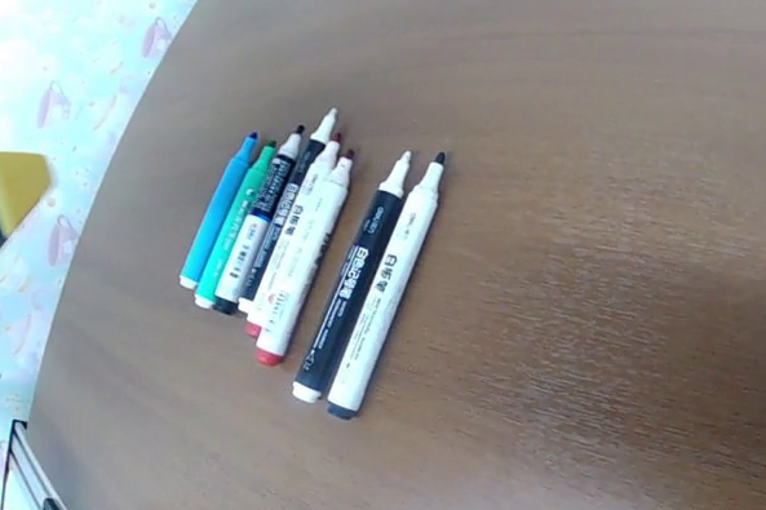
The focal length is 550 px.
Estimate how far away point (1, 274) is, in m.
0.530
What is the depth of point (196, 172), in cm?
41.7
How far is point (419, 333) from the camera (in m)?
0.254
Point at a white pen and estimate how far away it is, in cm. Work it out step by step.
Pixel: (379, 311)
Edge pixels: (337, 416), (440, 152)
Size in pixels = √((440 − 337)² + (416 − 152)²) = 283 px
True size ≈ 14.1 cm
Distance = focal length × true size ÷ size in pixels = 550 × 14.1 ÷ 283 = 27.4 cm
